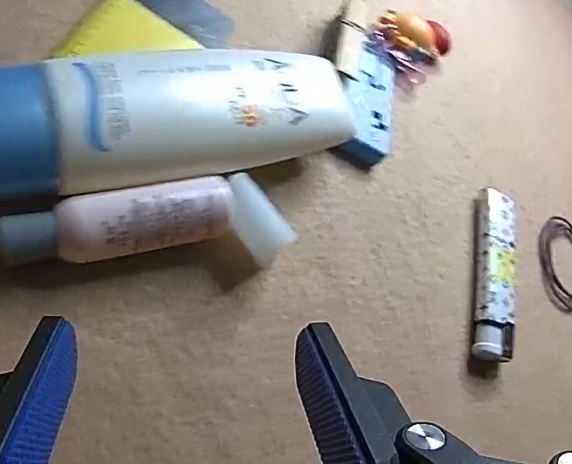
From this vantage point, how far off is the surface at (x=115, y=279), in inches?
6.4 in

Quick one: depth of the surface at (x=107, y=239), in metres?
0.148 m

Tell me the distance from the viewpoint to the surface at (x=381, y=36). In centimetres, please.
25.3 cm

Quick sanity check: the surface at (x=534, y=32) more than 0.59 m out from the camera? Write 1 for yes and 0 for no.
0

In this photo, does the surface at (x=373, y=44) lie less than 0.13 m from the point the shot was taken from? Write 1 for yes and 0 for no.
0

